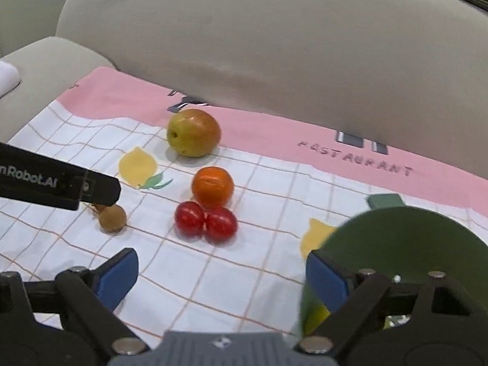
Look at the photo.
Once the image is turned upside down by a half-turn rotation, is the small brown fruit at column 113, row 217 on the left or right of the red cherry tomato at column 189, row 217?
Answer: Right.
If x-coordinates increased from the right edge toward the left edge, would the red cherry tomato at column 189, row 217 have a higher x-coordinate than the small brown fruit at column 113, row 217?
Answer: No.
